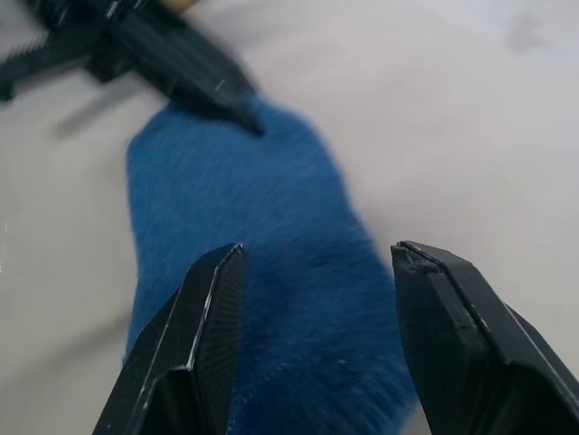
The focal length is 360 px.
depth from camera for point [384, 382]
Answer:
93 mm
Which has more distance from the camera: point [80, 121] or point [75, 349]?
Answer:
Point [80, 121]
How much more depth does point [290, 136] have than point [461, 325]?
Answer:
92 mm
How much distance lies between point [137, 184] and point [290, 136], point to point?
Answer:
67 mm
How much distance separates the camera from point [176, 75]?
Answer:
139 mm
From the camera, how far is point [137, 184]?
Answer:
146 mm
